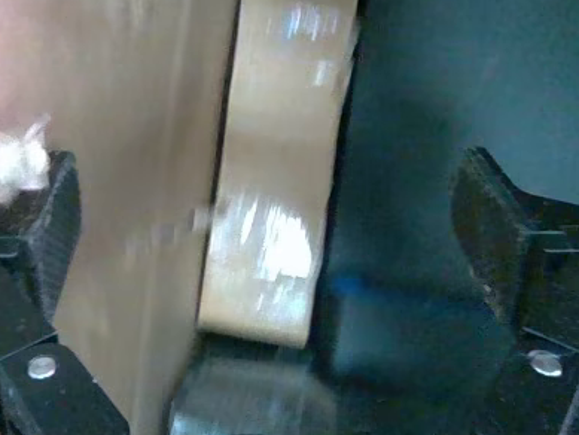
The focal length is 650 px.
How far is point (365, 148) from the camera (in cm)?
32.3
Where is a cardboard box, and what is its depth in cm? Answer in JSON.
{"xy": [282, 151], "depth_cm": 29.9}
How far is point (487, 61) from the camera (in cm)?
31.0
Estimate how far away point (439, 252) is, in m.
0.316
